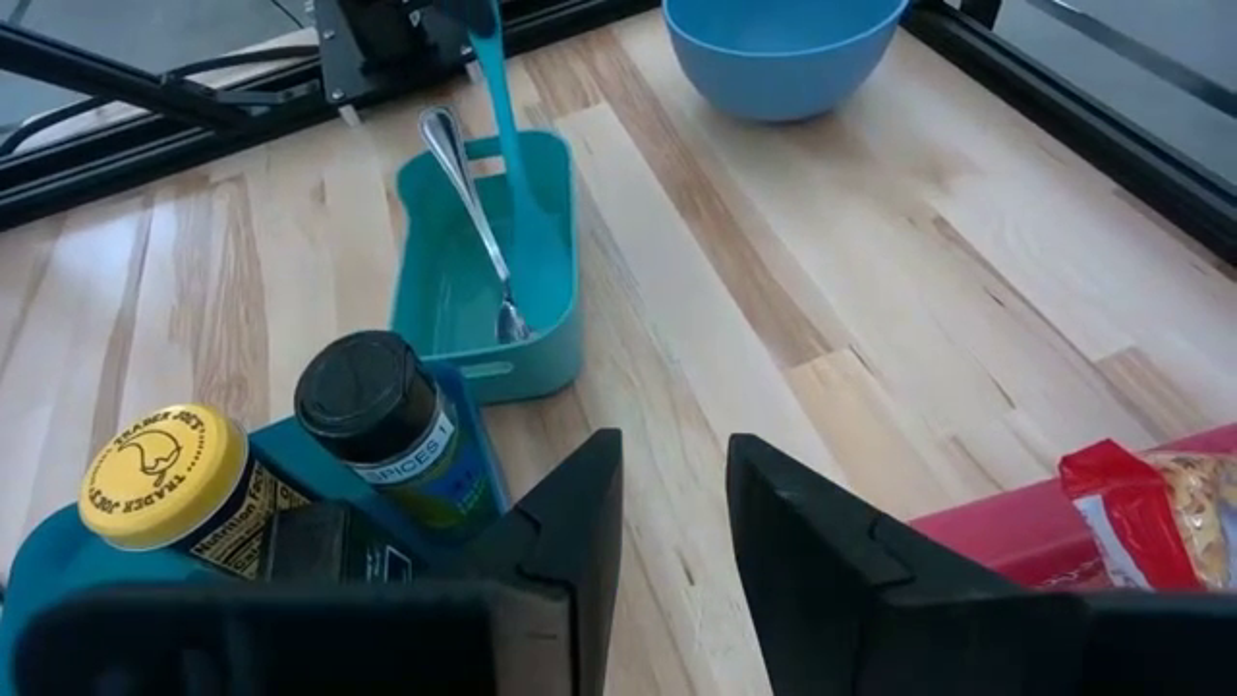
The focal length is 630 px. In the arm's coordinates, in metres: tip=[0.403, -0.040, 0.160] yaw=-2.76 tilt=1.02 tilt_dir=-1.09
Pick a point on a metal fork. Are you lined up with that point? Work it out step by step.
Metal fork: at (474, 202)
Going straight down, the gripper lands at: (715, 663)
Error right in the image ≈ -0.115 m
Error up in the image ≈ 0.237 m
Image right, in the arm's axes = (cos(yaw), sin(yaw)) = (cos(-2.76), sin(-2.76)) = (-0.928, -0.372)
Image up, in the arm's axes = (-sin(yaw), cos(yaw)) = (0.372, -0.928)
Move = error right * image right + error up * image up = -0.115 * (-0.928, -0.372) + 0.237 * (0.372, -0.928) = (0.195, -0.177) m
New position = tip + move = (0.403, -0.040) + (0.195, -0.177) = (0.598, -0.217) m
Length of the move = sqrt(0.195^2 + (-0.177)^2) = 0.263 m
Lined up (within 0.02 m)? 0.263 >= 0.02, so no
